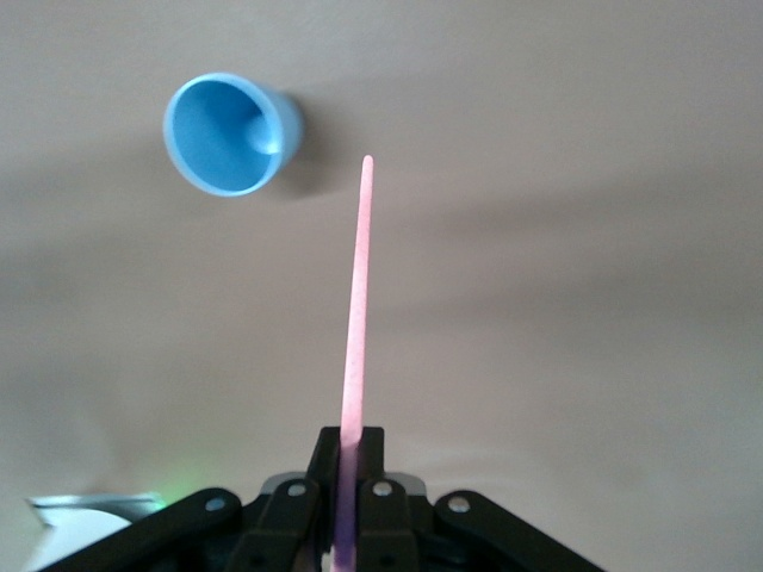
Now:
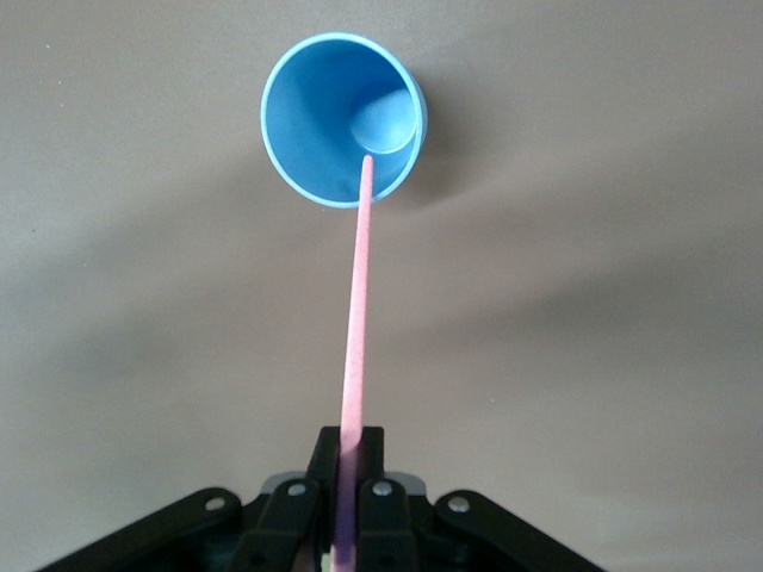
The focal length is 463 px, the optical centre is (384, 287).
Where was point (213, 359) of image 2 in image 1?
[113, 298]
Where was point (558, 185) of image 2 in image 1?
[396, 199]
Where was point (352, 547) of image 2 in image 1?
on the gripper
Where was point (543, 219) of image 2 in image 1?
[384, 222]
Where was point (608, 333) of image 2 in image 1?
[425, 312]
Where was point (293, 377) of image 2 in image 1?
[182, 320]
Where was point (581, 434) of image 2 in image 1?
[402, 386]
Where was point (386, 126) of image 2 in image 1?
[275, 134]
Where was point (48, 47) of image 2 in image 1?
out of view
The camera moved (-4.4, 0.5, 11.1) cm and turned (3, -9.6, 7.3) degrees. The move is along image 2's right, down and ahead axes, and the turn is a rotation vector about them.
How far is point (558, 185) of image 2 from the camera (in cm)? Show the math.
Same point in image 1: (396, 199)
Lens distortion: small
With the camera's turn undone = (396, 199) rotated by (-3, 9.6, -7.3) degrees = (464, 217)
Shift in x = 464 − 558 = -94 px
Pixels from centre = 464 − 384 = 80 px
Depth = (focal length × move right − pixels from centre × move ahead) ÷ shift = (463 × (-4.4) − 80 × 11.1) ÷ (-94) = (-2037.2 − 888) ÷ (-94) = -2925.2 ÷ (-94) = 31.1 cm
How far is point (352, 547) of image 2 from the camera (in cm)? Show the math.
Same point in image 1: it moves with the camera, so can't triangulate
Estimated depth ≈ 11.7 cm
